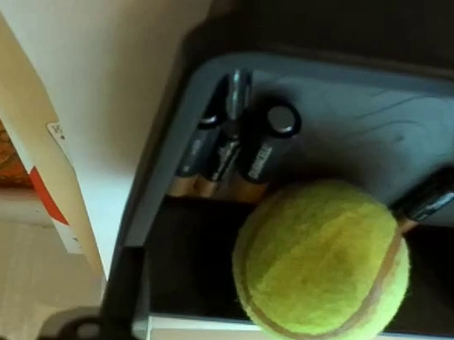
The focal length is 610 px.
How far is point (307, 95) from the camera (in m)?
0.183
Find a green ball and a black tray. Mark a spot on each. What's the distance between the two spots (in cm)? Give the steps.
Green ball: pixel (322, 265), depth ≈ 20.4 cm
Black tray: pixel (440, 21), depth ≈ 11.4 cm
Offset in the image plane ≈ 5.7 cm
Depth offset = 20.4 - 11.4 = 9.0 cm
Distance = sqrt(offset in the image plane^2 + depth offset^2) = sqrt(5.7^2 + 9.0^2) = 10.7 cm
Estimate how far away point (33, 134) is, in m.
0.241
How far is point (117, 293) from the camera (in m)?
0.131
